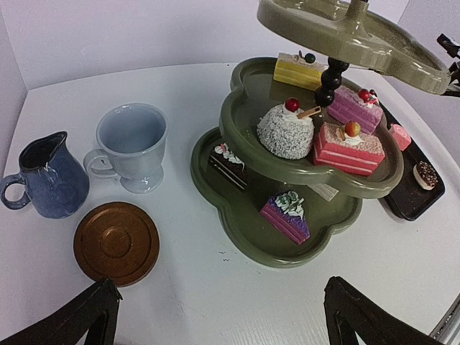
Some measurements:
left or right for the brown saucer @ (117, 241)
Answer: left
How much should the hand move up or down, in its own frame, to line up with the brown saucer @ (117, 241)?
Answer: down: 110 mm
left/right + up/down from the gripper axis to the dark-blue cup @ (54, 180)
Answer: left: 204 mm, down: 31 mm
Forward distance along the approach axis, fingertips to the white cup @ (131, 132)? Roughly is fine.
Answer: approximately 236 mm
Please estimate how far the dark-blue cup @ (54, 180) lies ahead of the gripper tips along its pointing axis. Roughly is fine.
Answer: approximately 155 mm
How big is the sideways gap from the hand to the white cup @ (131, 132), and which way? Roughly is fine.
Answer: left: 122 mm
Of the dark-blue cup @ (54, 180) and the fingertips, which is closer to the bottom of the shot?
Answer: the fingertips
